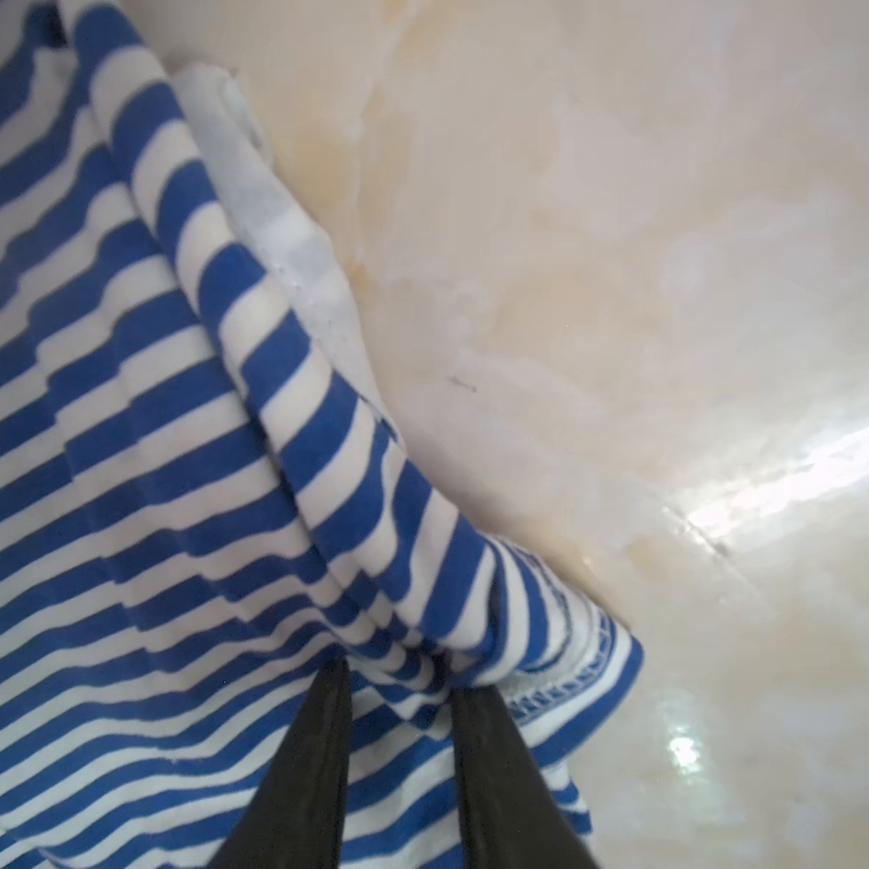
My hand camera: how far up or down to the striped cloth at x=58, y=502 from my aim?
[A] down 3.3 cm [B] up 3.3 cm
B
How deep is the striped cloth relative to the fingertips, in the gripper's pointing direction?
1.6 cm
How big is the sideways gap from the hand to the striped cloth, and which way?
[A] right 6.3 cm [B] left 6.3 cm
B
